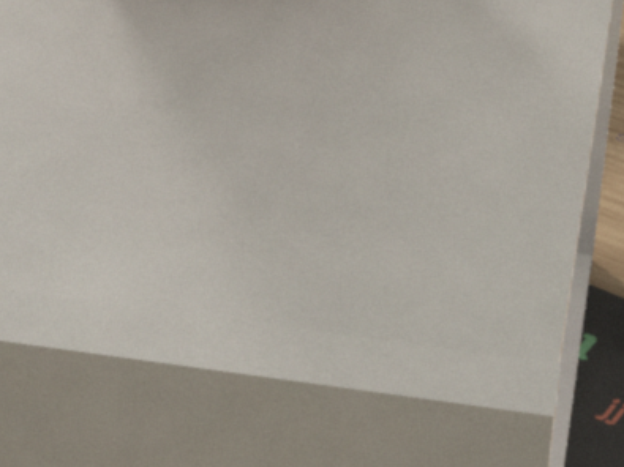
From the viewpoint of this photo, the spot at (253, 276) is 0.27 m away.
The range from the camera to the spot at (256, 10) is 0.34 m.
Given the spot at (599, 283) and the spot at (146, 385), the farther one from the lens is the spot at (599, 283).
